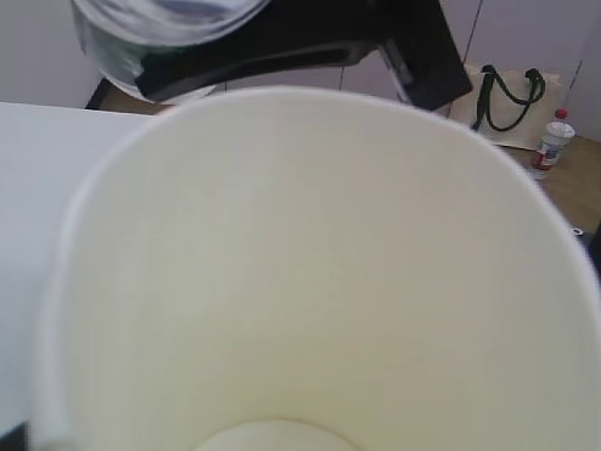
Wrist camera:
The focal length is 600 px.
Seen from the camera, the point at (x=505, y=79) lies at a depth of 2.1 meters.
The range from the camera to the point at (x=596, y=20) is 2.0 meters.
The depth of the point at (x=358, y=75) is 2.1 meters.
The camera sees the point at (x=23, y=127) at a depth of 0.5 meters.
